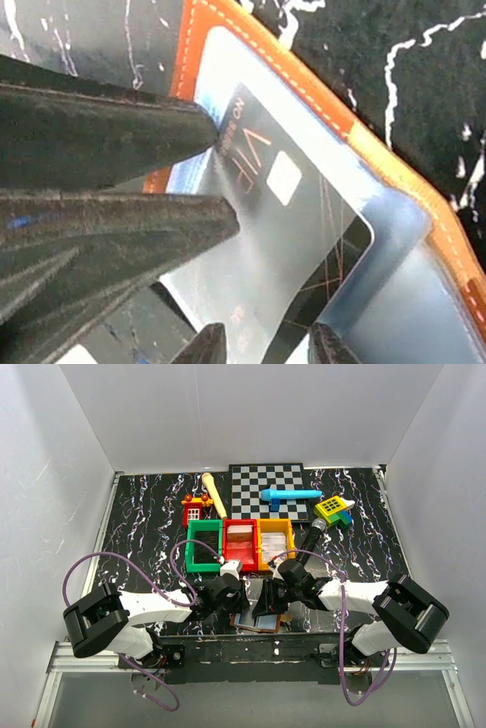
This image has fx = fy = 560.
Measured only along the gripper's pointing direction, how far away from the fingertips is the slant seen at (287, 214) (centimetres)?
1.6 centimetres
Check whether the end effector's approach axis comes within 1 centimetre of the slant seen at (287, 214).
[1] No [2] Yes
1
